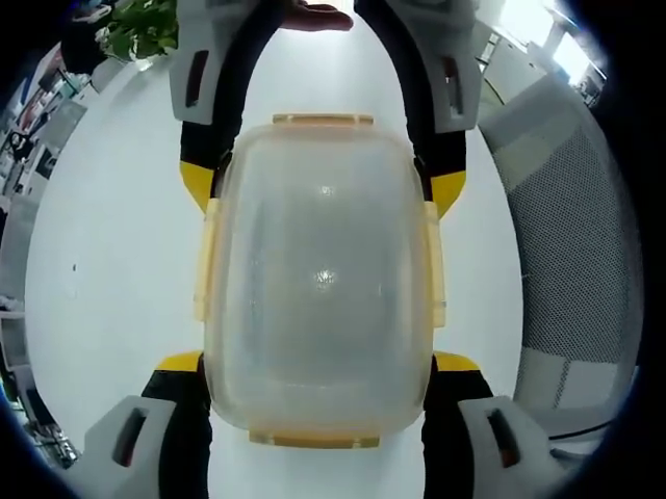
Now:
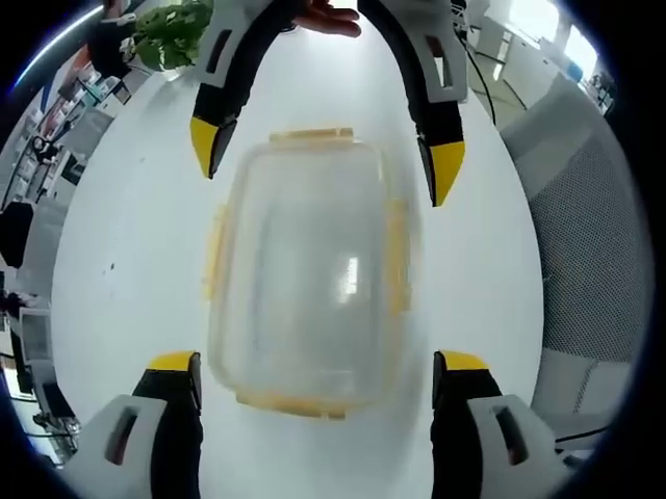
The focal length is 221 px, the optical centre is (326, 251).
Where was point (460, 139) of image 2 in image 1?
moved
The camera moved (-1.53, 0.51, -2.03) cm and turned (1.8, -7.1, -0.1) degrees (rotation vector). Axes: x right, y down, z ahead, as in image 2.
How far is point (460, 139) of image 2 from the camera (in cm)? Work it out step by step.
Same point in image 1: it moved, so can't triangulate
Depth by eye ≈ 8.8 cm
